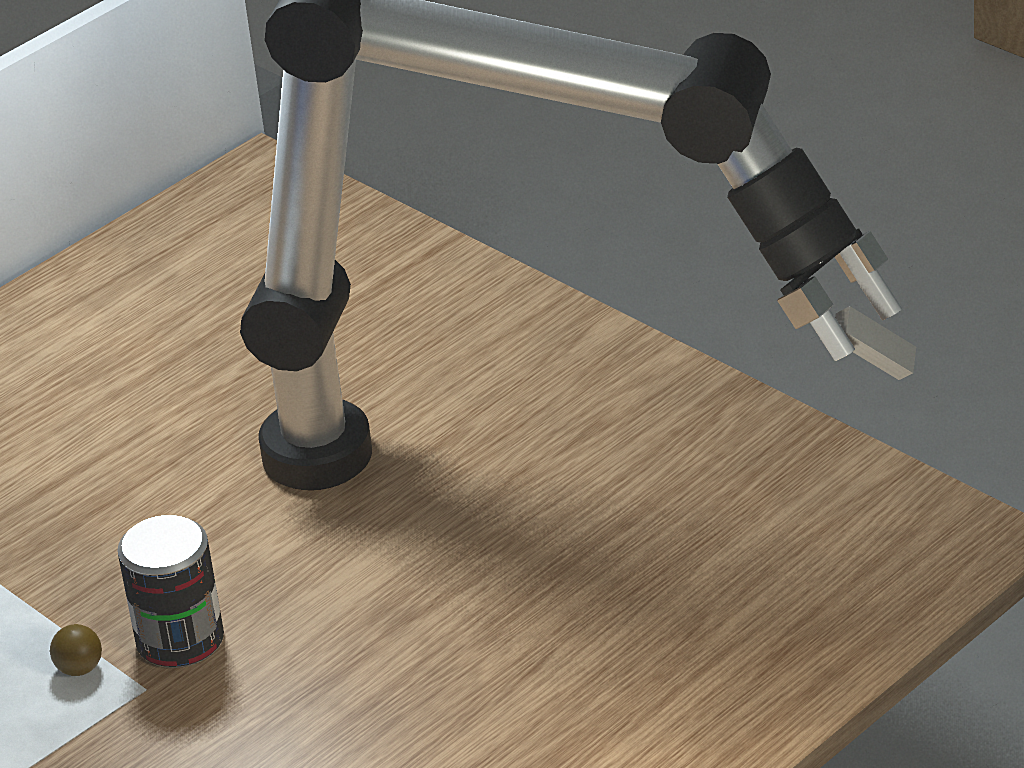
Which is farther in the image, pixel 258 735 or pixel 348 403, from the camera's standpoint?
pixel 348 403

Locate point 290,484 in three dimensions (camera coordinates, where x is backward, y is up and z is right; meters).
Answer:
(-2.868, -0.089, -0.195)

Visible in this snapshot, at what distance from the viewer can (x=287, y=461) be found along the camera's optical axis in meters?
2.854

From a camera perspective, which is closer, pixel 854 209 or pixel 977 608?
pixel 977 608

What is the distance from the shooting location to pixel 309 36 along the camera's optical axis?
257.8cm

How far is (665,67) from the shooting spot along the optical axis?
103.29 inches

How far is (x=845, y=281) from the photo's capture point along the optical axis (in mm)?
4242

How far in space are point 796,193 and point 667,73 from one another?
0.467ft

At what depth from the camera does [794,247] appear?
2.631 meters

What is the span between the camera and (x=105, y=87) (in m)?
3.172

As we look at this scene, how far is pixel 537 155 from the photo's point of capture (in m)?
4.536

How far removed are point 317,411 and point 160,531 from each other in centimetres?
23.1

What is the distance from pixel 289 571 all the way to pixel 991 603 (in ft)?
1.952

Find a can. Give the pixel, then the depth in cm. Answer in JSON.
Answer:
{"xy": [171, 591], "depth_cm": 264.3}

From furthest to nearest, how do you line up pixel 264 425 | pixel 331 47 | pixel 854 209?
pixel 854 209 > pixel 264 425 > pixel 331 47

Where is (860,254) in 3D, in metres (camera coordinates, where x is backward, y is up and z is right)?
(-2.683, 0.107, 0.287)

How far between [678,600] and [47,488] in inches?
23.24

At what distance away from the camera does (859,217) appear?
14.289 ft
